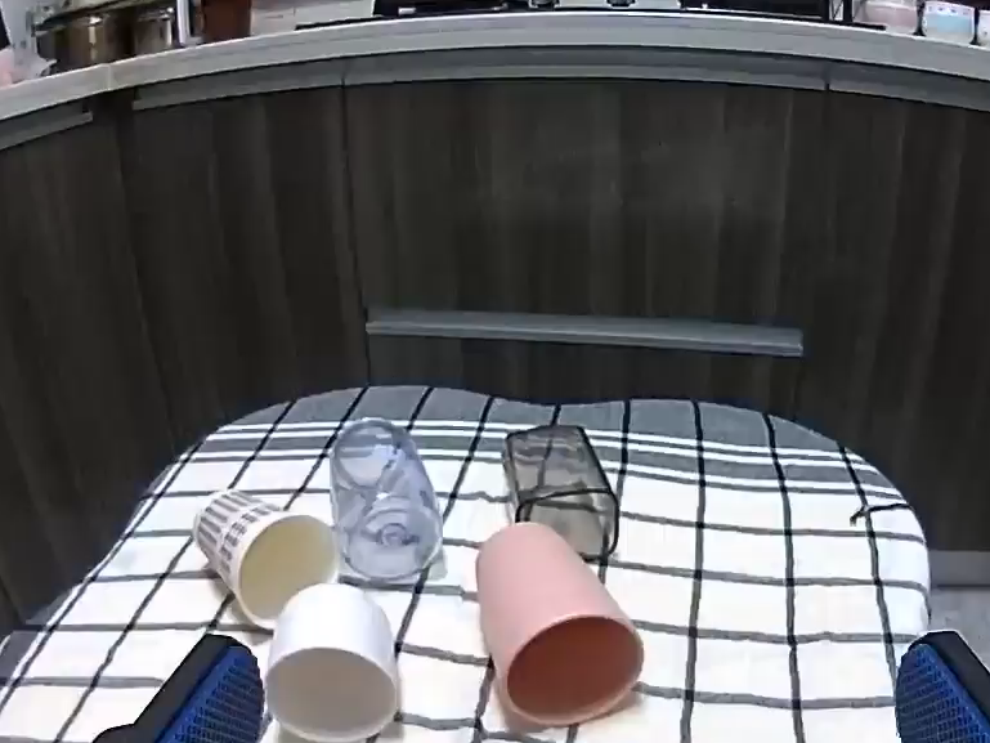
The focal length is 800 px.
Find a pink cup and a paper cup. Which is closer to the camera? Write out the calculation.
Pink cup: at (534, 599), depth ≈ 38.6 cm
Paper cup: at (269, 553), depth ≈ 43.7 cm
Compare the depths: 38.6 < 43.7
Closer to the camera: pink cup
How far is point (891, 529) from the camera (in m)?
0.54
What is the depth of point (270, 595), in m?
0.44
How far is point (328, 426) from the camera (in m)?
0.68
